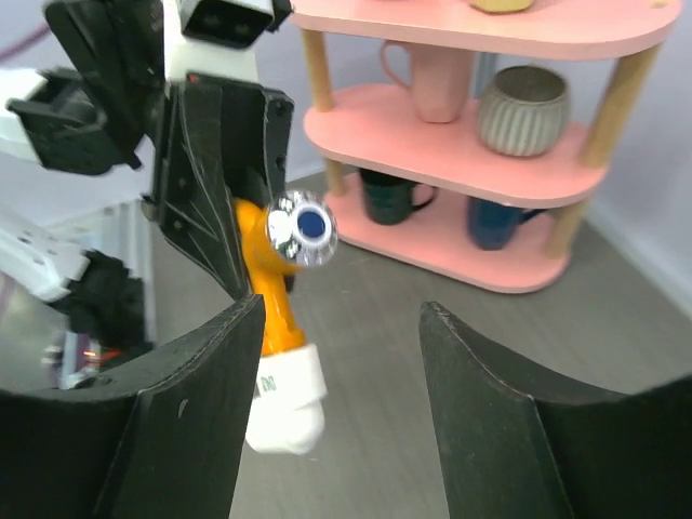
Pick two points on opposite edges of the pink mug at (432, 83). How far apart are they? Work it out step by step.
Physical size ~ 10.3 cm
Edges: (390, 78), (468, 89)
Size in the image = sqrt((468 - 390)**2 + (89 - 78)**2) = 79 px
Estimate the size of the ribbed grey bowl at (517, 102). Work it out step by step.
Physical size ~ 10.9 cm
Edges: (523, 66), (523, 156)
Size in the image = 156 - 66 = 90 px
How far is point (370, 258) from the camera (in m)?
0.67
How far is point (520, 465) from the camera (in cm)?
6.2
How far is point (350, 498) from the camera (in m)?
0.46
